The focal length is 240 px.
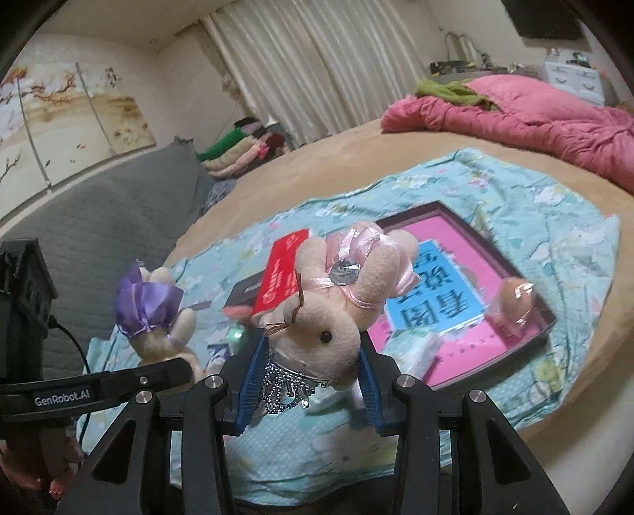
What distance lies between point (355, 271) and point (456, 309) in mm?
205

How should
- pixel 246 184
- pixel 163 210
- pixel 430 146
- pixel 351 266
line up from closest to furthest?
pixel 351 266, pixel 430 146, pixel 163 210, pixel 246 184

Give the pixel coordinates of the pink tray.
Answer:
(511, 349)

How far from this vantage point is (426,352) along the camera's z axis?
0.19 m

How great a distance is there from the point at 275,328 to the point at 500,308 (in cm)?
22.7

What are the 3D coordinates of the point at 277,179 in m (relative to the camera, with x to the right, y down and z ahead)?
(-0.173, -0.447, 1.126)

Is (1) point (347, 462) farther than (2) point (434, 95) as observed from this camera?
No

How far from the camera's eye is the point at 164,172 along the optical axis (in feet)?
4.03

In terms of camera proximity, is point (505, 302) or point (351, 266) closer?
point (351, 266)

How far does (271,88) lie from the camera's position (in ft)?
7.05

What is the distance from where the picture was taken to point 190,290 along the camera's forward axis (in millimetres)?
594

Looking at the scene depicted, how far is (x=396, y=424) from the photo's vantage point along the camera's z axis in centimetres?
6.1

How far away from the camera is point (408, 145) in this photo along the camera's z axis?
2.595 feet

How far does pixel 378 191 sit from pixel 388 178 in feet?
0.24

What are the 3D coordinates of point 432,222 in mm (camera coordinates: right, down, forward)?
(207, -84, 383)

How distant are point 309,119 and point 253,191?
1.87m

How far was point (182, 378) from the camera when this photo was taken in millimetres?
135

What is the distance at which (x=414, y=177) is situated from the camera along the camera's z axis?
0.56m
